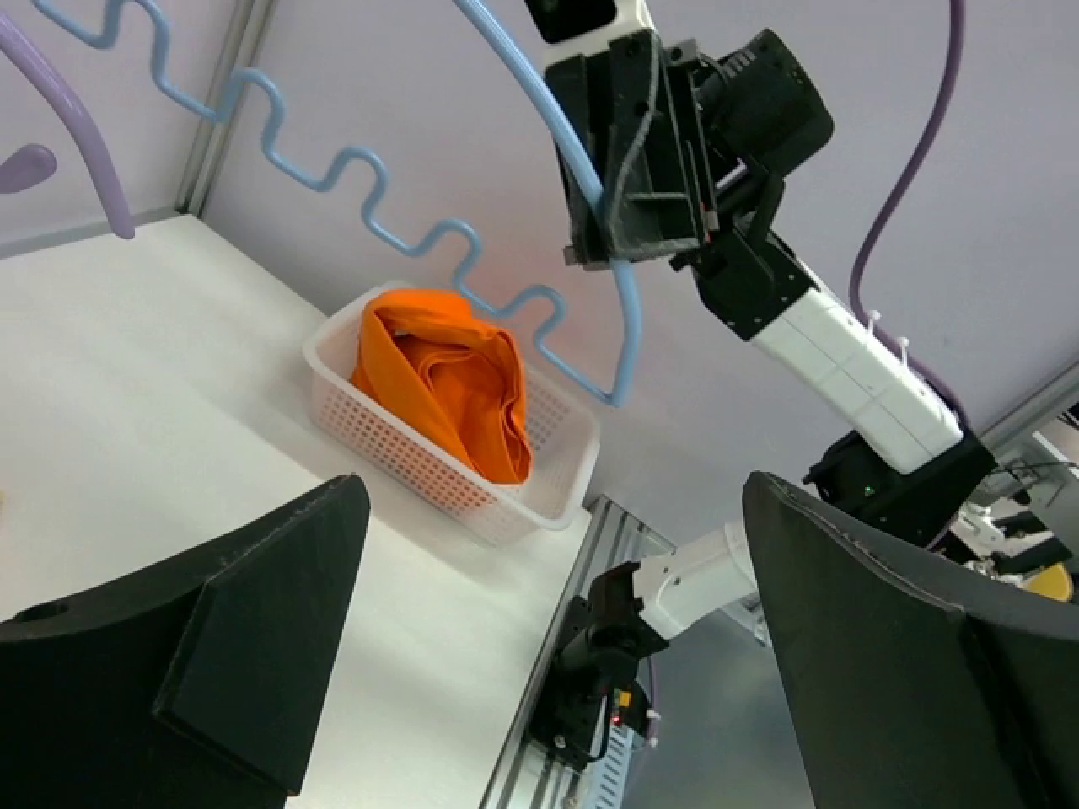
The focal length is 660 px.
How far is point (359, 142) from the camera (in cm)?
84.7
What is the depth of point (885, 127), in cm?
67.3
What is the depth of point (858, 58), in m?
0.654
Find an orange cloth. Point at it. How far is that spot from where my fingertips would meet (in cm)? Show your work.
Where the fingertips would meet: pixel (552, 490), depth: about 14.9 cm
Orange cloth: pixel (444, 369), depth: about 72.6 cm
Ahead = object depth - fingertip depth = 72.6 - 14.9 = 57.7 cm
Right of the fingertips: about -11.5 cm
Down from the fingertips: about -5.8 cm
Straight-line distance = sqrt(ahead^2 + right^2 + down^2) = sqrt(57.7^2 + (-11.5)^2 + (-5.8)^2) = 59.1 cm
